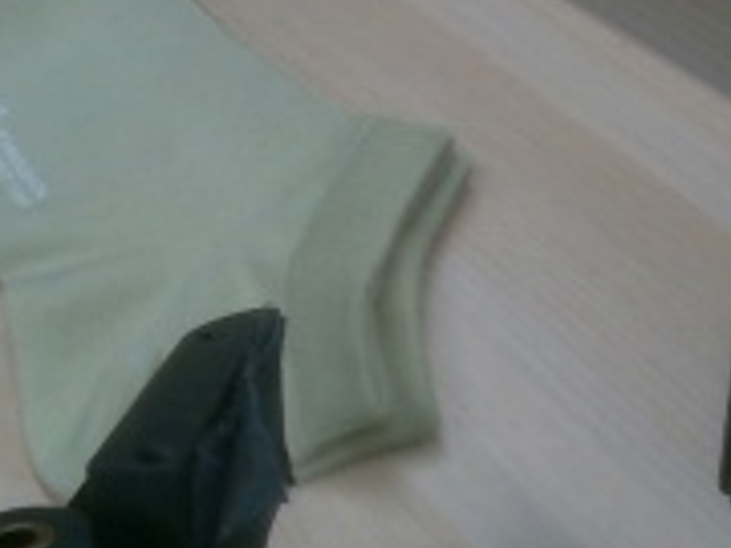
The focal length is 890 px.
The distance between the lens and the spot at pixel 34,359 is 18cm.
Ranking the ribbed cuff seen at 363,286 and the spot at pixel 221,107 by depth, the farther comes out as the spot at pixel 221,107.
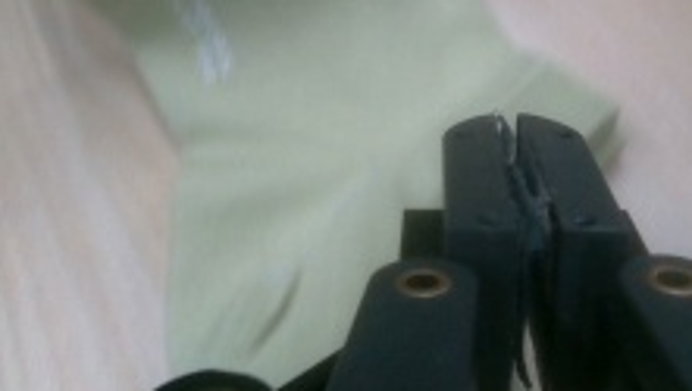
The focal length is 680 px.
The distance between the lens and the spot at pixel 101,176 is 16cm.
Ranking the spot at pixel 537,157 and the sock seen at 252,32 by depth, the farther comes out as the sock seen at 252,32.
